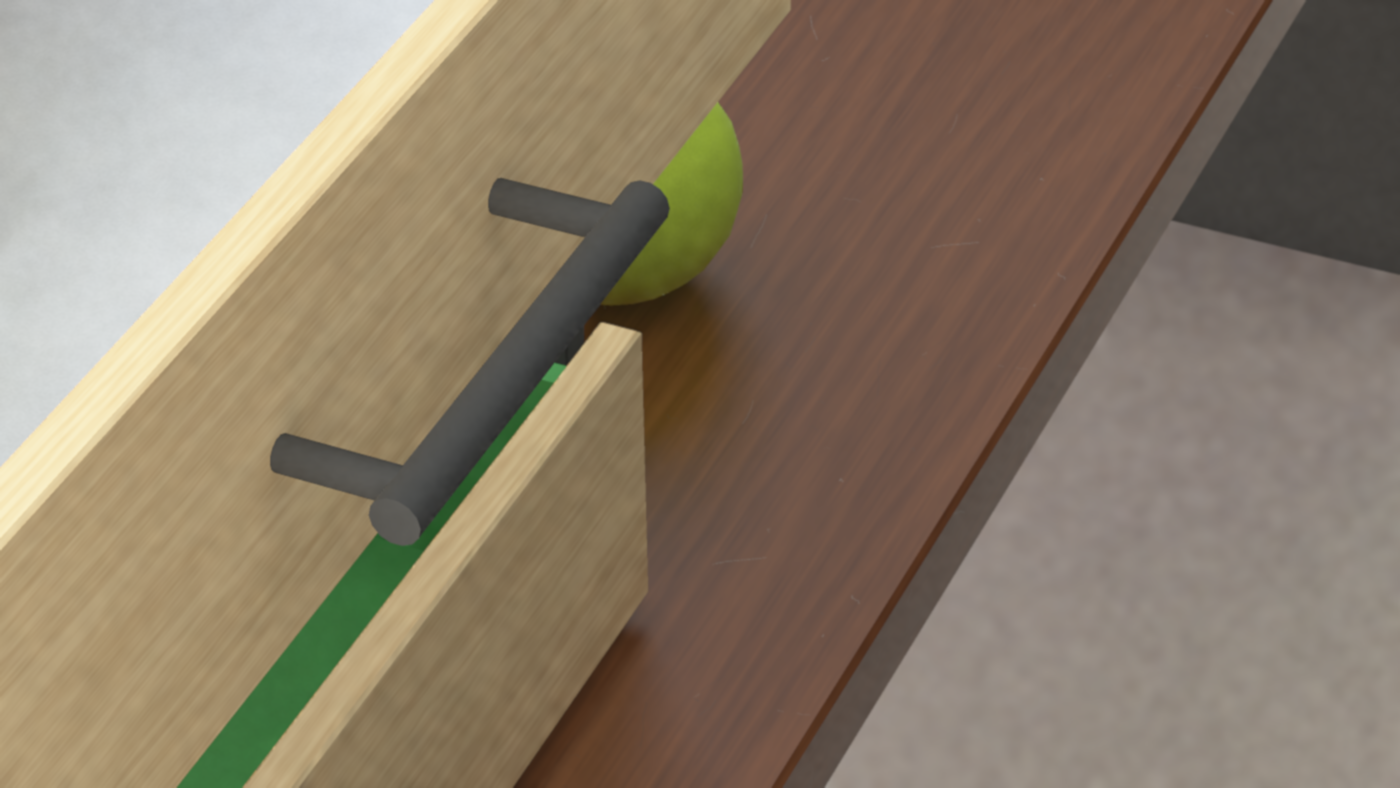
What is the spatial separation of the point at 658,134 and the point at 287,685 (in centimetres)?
24.4

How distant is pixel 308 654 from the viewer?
1071 millimetres

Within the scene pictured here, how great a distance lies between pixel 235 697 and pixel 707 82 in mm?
228

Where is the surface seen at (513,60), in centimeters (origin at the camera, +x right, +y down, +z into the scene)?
(-3.9, -6.9, 80.2)

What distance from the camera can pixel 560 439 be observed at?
39.38 inches

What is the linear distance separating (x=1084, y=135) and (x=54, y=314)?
513 millimetres

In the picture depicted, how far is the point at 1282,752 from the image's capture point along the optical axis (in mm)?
2157

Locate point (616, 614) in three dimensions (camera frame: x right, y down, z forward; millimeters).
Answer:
(-23, 61, 1072)

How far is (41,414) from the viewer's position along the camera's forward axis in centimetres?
82.6

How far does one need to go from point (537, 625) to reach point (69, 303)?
0.203 metres

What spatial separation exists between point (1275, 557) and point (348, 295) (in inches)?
62.79

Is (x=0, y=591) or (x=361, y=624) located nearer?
(x=0, y=591)

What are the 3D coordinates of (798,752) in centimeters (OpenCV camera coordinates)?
(2.7, 9.8, 105.1)

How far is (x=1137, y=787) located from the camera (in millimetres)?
2136

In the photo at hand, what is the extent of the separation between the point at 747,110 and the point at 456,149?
0.521 m

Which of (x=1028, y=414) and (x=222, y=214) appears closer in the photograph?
(x=222, y=214)

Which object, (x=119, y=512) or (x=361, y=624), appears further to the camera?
(x=361, y=624)

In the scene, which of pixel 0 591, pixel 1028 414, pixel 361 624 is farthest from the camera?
pixel 1028 414

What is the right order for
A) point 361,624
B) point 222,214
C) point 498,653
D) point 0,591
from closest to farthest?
1. point 0,591
2. point 222,214
3. point 498,653
4. point 361,624

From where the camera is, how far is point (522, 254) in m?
0.831

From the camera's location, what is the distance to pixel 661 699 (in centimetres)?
106.7

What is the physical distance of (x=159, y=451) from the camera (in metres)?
0.696

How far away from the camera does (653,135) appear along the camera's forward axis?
2.910ft
